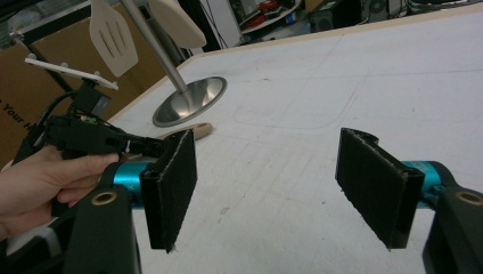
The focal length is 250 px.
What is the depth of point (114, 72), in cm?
41.2
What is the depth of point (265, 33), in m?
2.90
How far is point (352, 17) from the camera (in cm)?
160.7
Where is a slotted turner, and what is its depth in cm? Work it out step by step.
Pixel: (111, 37)
Edges: (95, 44), (127, 25)
Span in pixels = sqrt((127 - 95)**2 + (44 - 25)**2) = 37 px
Physical span ~ 6.1 cm
Distance from the camera = focal length * physical span / span in pixels = 250 * 6.1 / 37 = 41.2 cm
